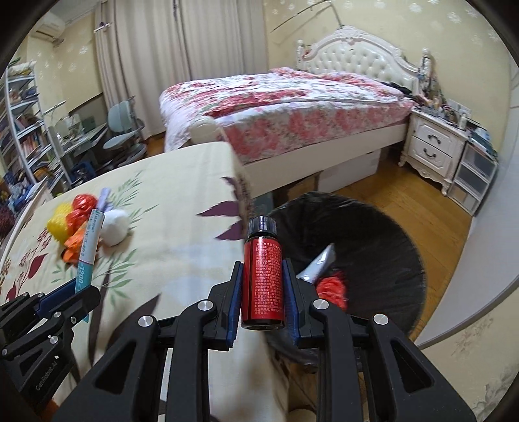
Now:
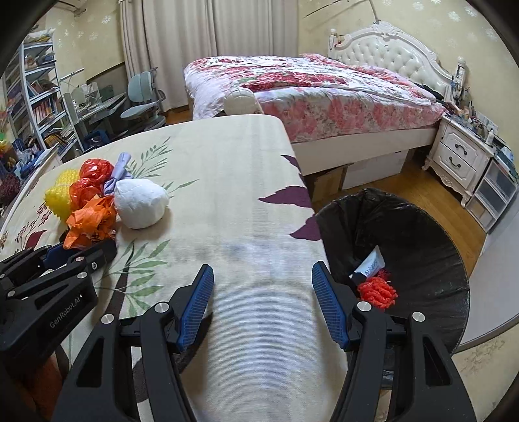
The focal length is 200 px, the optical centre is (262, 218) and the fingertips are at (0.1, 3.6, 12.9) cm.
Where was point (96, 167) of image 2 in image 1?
[84, 201]
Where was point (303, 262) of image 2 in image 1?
[223, 256]
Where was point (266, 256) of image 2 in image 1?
[197, 254]
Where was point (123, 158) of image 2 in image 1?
[105, 192]
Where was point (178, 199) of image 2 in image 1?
[143, 220]
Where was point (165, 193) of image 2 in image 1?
[131, 218]
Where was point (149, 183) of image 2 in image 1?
[119, 212]
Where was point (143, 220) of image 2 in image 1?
[116, 239]
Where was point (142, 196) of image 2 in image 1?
[115, 222]
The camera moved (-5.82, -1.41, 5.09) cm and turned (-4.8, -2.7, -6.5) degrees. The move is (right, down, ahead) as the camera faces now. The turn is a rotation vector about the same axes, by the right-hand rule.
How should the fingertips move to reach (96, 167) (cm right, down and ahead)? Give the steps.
In image 1: (84, 201)
Lens distortion: too large to triangulate
Depth by eye ~ 16.7 cm
Right of the camera ~ -19.3 cm
Down from the camera ~ -5.9 cm
From the fingertips = (right, down, depth) - fingertips = (-19.3, -5.9, 16.7) - (0.1, 3.6, 12.9) = (-19.4, -9.5, 3.8) cm
Would closing now pinch that exact spot? no
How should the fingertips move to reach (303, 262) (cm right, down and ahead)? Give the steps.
In image 1: (223, 256)
Lens distortion: small
With the camera's turn undone = (223, 256) rotated by (4.8, 2.7, 6.5) degrees = (230, 235)
Parallax in x = 230 - 303 = -73 px
Pixels from centre = 230 - 262 = -32 px
Depth = (focal length * move right - pixels from centre * move ahead) / parallax = (200 * (-5.82) - (-32) * 5.09) / (-73) = (-1164 - (-162.88)) / (-73) = -1001.12 / (-73) = 13.7 cm
Right of the camera = (x - centre x) * depth / focal length = (303 - 262) * 13.7 / 200 = 2.8 cm
Down from the camera = (y - centre y) * depth / focal length = (262 - 218) * 13.7 / 200 = 3.0 cm
From the fingertips = (right, down, depth) - fingertips = (2.8, 3.0, 13.7) - (0.1, 3.6, 12.9) = (2.7, -0.6, 0.8) cm
Would closing now pinch that exact spot? maybe
